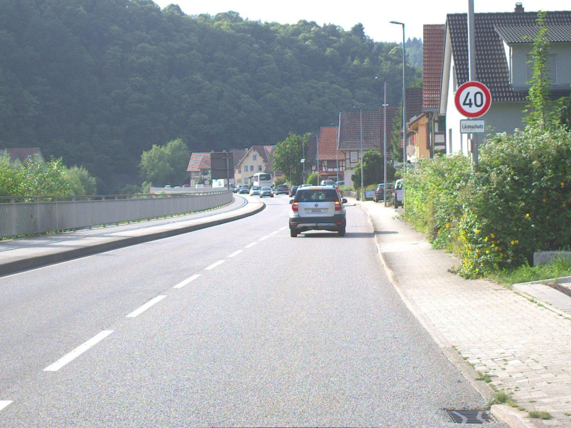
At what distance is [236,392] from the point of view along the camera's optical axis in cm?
929

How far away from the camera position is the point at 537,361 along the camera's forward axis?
10.3 metres

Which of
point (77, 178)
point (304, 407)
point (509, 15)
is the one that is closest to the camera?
point (304, 407)

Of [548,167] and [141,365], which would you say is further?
[548,167]

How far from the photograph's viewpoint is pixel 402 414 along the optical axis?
849 cm

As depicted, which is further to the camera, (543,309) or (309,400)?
(543,309)

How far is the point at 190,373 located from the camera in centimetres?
1021

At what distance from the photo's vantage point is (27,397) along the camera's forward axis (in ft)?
29.6

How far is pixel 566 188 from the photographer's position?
19.1 meters

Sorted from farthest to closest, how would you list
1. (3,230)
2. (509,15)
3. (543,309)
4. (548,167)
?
(509,15) → (3,230) → (548,167) → (543,309)

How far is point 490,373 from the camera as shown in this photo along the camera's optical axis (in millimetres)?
10096

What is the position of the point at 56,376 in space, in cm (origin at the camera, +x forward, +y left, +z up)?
(997, 187, -132)

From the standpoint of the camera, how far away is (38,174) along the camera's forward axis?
3818 centimetres

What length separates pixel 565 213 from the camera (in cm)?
1906

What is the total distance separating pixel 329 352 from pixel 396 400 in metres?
2.64

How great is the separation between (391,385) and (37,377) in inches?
113

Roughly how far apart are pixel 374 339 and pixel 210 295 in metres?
5.60

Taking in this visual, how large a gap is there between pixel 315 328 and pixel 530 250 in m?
6.36

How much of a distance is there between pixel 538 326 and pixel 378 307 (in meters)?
3.31

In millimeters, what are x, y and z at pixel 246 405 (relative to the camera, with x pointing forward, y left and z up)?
(8779, 281, -1367)

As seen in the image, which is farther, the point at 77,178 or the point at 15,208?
the point at 77,178

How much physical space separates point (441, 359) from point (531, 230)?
814cm

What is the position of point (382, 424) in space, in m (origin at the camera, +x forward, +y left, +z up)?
(8.02, -0.63, -1.37)
